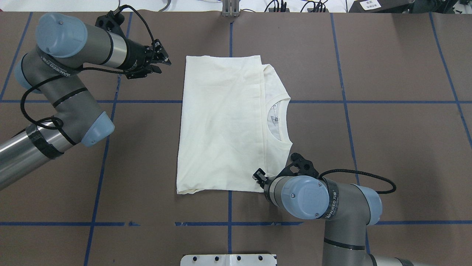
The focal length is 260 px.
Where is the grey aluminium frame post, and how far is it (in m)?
(230, 8), 0.994 m
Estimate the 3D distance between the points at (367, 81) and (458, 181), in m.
0.42
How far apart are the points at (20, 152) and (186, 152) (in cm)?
40.9
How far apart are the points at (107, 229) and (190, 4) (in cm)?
99.8
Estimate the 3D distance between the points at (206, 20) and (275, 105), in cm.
45.2
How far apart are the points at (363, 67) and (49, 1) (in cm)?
140.1
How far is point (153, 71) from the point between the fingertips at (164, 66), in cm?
4.3
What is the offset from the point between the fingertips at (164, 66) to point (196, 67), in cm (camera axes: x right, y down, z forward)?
6.9, -3.9, 16.5
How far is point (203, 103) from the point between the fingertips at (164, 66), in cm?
18.7
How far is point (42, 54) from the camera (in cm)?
48.5
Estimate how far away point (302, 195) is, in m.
0.46
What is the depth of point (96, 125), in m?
0.54
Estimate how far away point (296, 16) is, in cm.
103.5
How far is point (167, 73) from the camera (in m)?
0.94
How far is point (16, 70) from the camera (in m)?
0.51
